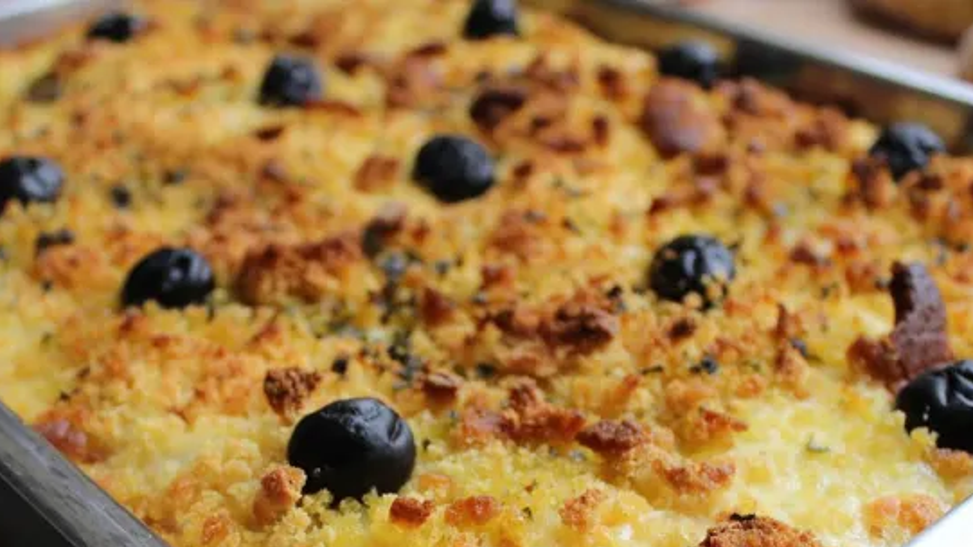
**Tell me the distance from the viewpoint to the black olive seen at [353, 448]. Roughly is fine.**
34 centimeters

